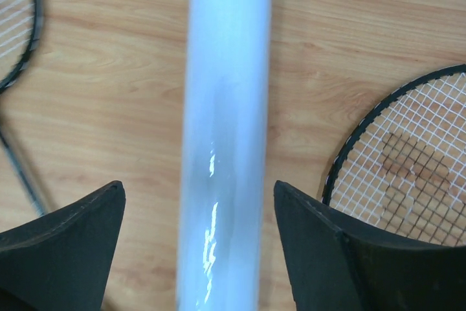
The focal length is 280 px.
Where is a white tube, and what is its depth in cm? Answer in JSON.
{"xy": [229, 23], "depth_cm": 18.3}
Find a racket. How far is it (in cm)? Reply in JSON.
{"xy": [400, 181], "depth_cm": 23.9}
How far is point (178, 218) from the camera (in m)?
0.252
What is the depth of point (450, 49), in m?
0.244
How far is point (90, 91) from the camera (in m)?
0.256
